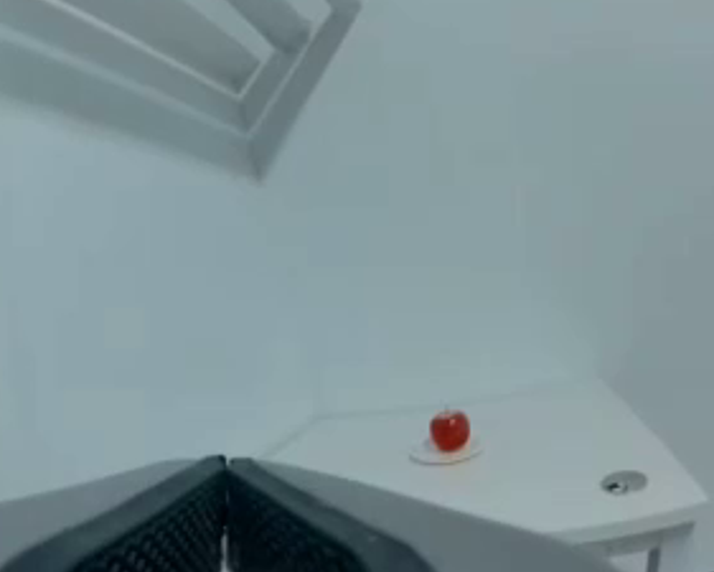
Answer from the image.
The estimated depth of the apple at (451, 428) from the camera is 77.6 centimetres.
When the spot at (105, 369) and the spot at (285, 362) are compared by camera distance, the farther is the spot at (285, 362).
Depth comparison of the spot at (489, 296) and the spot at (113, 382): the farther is the spot at (489, 296).
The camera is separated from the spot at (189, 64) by 104.3 centimetres.
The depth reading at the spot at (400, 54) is 106.9 centimetres.
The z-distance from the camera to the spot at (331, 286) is 116.2 centimetres.
